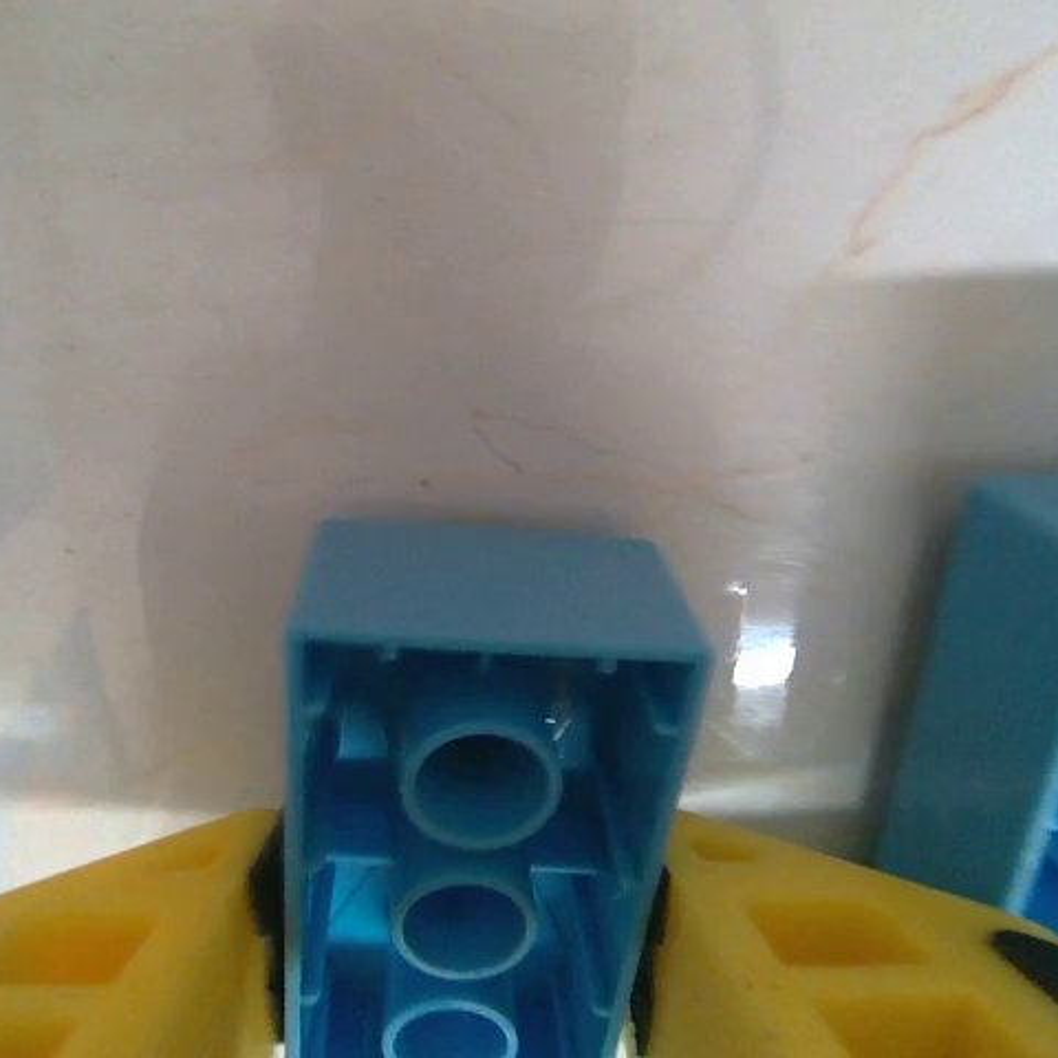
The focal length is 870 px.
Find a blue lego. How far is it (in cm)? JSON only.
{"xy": [497, 684], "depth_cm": 6.8}
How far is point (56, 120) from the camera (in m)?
0.07
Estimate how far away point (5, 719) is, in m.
0.09
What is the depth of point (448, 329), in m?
0.08
